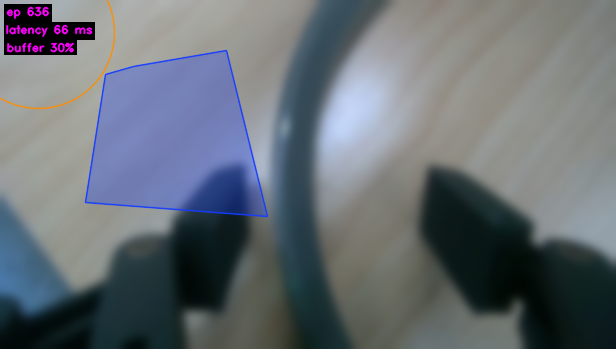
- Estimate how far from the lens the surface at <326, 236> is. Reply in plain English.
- It's about 4.3 inches away.
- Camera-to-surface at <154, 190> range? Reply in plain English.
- Around 4.5 inches.
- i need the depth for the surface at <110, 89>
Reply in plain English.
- Around 4.9 inches.
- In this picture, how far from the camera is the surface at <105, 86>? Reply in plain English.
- Somewhere near 4.9 inches.
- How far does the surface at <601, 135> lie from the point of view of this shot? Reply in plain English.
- Estimated at 4.4 inches.
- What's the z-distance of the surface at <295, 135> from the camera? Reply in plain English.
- Approximately 3.8 inches.
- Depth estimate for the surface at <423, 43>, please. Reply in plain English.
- 4.9 inches from the camera.
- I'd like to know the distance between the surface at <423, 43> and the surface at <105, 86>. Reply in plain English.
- About 5.0 inches apart.
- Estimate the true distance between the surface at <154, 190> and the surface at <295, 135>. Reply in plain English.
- Around 2.3 inches, point to point.
